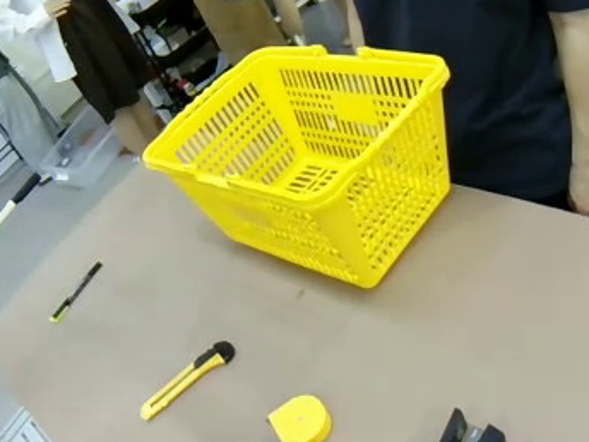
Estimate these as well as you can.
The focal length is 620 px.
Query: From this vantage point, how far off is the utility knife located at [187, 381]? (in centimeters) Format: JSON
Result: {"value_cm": 74.8}
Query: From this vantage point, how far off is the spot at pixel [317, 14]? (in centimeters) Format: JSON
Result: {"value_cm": 368.3}
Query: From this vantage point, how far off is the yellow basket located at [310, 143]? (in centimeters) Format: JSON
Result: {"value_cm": 96.2}
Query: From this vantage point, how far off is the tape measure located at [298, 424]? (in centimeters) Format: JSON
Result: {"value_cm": 61.8}
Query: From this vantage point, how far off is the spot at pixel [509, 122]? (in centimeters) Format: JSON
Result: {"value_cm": 87.8}
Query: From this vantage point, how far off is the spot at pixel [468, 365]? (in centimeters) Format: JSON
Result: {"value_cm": 60.8}
